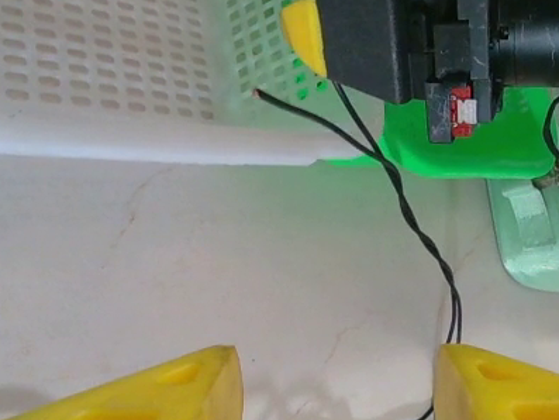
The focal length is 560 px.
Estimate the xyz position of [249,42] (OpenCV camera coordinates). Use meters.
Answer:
(-0.019, -0.110, 0.361)

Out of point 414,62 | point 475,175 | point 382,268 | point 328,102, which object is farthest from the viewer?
point 382,268

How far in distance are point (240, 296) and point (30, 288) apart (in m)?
0.118

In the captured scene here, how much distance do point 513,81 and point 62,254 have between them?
0.226 metres

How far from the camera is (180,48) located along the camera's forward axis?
1.168 feet

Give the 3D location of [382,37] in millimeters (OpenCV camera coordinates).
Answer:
(39, -66, 206)

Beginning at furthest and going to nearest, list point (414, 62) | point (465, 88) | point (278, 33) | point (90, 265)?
1. point (278, 33)
2. point (90, 265)
3. point (414, 62)
4. point (465, 88)

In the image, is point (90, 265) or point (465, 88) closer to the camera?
point (465, 88)

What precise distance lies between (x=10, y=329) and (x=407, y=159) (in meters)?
0.225

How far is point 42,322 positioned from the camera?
0.902ft

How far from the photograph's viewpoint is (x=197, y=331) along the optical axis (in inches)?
12.71

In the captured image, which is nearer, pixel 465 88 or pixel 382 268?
pixel 465 88

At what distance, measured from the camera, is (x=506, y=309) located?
1.728ft

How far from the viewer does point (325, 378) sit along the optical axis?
370mm

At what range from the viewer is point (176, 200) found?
1.098ft

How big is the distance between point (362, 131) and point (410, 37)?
0.093 metres

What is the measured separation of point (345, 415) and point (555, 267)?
0.266m

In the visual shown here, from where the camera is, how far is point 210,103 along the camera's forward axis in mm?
361

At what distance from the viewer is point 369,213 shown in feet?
1.434

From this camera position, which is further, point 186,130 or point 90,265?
point 90,265

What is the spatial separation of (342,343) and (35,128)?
0.263m

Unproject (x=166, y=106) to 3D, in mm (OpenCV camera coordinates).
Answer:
(-68, -63, 340)

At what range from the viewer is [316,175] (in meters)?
0.412
